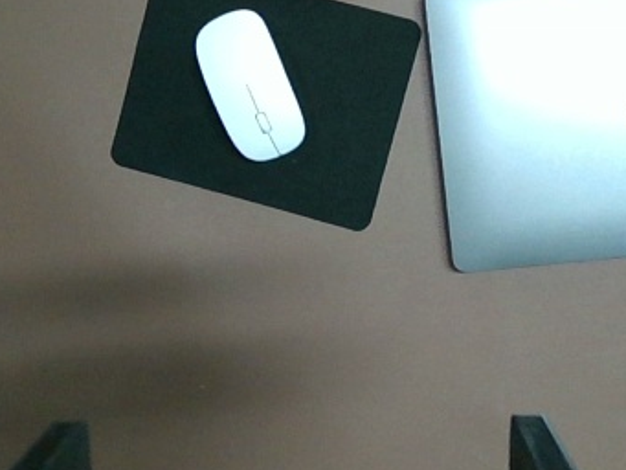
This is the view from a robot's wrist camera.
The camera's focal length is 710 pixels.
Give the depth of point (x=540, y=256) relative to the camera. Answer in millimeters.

approx. 518 millimeters

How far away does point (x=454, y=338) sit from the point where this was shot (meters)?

approx. 0.544 meters

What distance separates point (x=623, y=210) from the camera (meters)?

approx. 0.505 meters

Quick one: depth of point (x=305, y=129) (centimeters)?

approx. 53.1 centimeters

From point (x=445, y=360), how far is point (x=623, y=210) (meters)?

approx. 0.173 meters

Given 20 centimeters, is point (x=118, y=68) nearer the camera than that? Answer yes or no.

no

